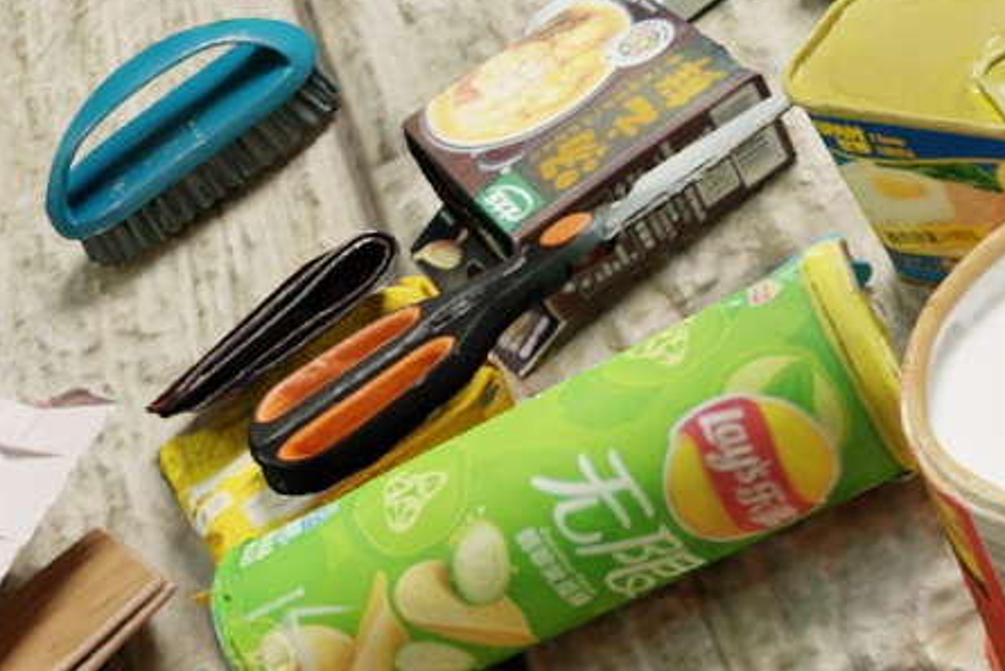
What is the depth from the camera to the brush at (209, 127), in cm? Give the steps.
Opposite edges: (48, 216), (310, 34)
True size parallel to the image plane ≈ 14.1 cm
Apparent size = √((310 − 48)² + (216 − 34)²) = 319 px
Focal length ≈ 2070 px
Depth = focal length × true size / apparent size = 2070 × 14.1 / 319 = 91.5 cm
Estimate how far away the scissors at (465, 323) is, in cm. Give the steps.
Opposite edges: (262, 468), (791, 107)
True size parallel to the image plane ≈ 20.4 cm
Apparent size = √((791 − 262)² + (468 − 107)²) = 640 px
Depth = focal length × true size / apparent size = 2070 × 20.4 / 640 = 66.0 cm
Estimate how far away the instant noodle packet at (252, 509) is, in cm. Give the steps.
Opposite edges: (189, 523), (496, 361)
True size parallel to the image plane ≈ 12.2 cm
Apparent size = √((496 − 189)² + (523 − 361)²) = 347 px
Depth = focal length × true size / apparent size = 2070 × 12.2 / 347 = 72.8 cm
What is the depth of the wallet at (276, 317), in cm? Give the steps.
Opposite edges: (156, 415), (392, 234)
True size parallel to the image plane ≈ 11.0 cm
Apparent size = √((392 − 156)² + (415 − 234)²) = 297 px
Depth = focal length × true size / apparent size = 2070 × 11.0 / 297 = 76.7 cm
